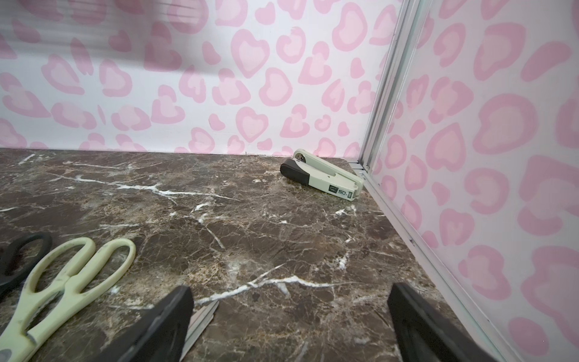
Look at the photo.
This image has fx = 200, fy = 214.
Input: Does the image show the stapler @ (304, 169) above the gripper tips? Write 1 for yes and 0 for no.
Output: 1
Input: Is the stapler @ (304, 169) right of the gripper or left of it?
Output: Right
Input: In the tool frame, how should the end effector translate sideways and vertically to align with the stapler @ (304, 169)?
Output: 2.9 centimetres right, 6.1 centimetres down
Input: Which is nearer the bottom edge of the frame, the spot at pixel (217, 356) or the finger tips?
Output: The spot at pixel (217, 356)
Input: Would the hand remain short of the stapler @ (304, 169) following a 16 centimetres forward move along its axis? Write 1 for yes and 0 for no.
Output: 1
